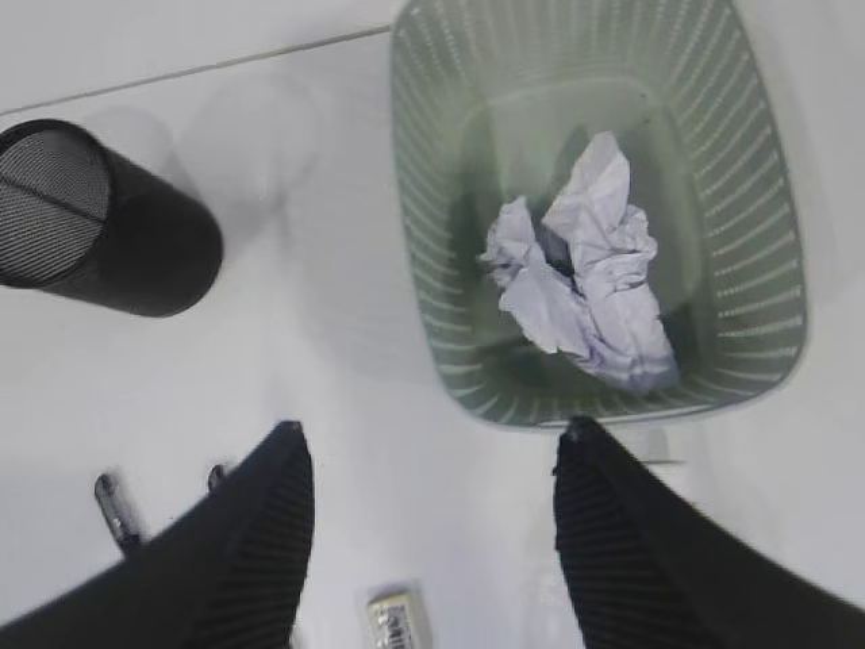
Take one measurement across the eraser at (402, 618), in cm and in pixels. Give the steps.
Real span ≈ 2.9 cm
Edges: (369, 625), (425, 615)
Span in pixels = sqrt((425 - 369)^2 + (625 - 615)^2) = 57 px
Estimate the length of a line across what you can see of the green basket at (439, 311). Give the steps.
Real span ≈ 15.7 cm
Edges: (404, 221), (790, 185)
Span in pixels = sqrt((790 - 404)^2 + (221 - 185)^2) = 388 px
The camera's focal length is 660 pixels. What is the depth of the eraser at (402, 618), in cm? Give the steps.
Distance from the camera = focal length * real span / span in pixels = 660 * 2.9 / 57 = 33.6 cm
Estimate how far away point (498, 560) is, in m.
0.34
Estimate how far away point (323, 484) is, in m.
0.36
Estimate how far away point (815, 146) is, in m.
0.35
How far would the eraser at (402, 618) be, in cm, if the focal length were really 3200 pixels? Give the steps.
Distance from the camera = focal length * real span / span in pixels = 3200 * 2.9 / 57 = 162.8 cm
